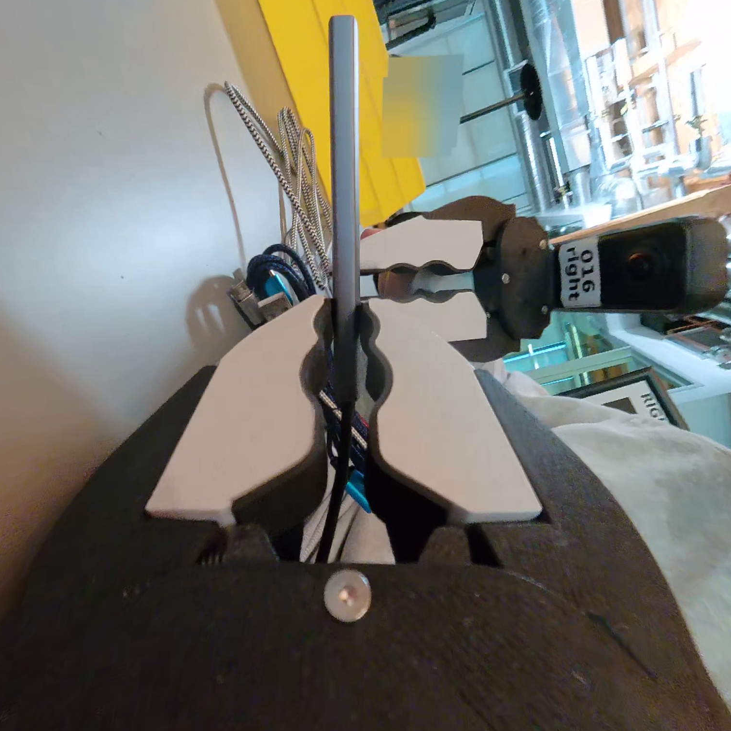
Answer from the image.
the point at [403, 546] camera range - 163 millimeters.
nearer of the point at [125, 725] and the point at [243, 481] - The point at [125, 725].
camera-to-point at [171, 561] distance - 59 millimeters.
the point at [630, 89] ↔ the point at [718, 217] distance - 2017 millimeters.
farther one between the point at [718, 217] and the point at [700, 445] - The point at [718, 217].
